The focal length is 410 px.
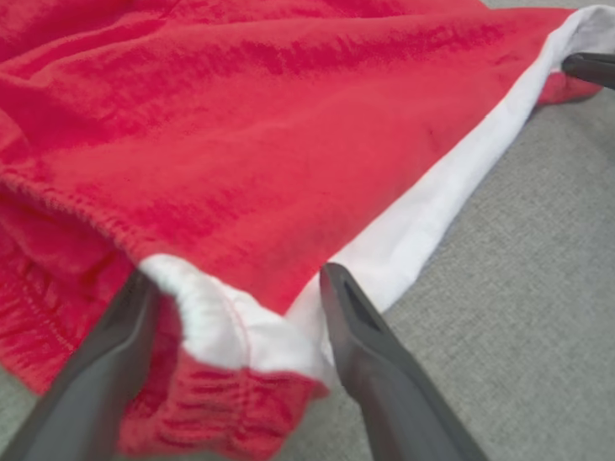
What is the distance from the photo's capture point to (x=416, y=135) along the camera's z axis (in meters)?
0.168

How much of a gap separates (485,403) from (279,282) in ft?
0.221

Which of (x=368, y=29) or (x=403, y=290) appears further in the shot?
(x=368, y=29)

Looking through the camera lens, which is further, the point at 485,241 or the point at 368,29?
the point at 368,29

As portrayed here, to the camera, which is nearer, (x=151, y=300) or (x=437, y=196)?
(x=151, y=300)

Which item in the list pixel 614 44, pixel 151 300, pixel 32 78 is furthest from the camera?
pixel 614 44

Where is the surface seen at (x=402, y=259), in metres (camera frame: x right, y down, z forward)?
(0.031, 0.010, 0.139)

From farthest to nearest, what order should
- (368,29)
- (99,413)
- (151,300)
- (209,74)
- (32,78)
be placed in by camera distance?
(368,29)
(209,74)
(32,78)
(151,300)
(99,413)

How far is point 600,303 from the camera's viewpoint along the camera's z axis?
155 millimetres

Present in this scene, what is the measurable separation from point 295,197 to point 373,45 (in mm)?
96

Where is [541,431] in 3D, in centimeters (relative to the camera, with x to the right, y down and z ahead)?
(6.6, 5.8, 12.2)

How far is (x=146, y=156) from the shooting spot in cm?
13.5

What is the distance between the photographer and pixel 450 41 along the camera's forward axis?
8.26 inches

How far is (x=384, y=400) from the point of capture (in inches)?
2.76

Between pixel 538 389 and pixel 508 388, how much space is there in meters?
0.010

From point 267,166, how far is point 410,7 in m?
0.140

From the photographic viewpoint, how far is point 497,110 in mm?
191

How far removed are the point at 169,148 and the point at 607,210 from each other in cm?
18.1

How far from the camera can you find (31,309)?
0.317 ft

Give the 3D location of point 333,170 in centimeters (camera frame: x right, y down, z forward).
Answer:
(0.9, -2.1, 14.8)

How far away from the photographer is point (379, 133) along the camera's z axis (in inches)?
6.43

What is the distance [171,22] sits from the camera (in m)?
0.175
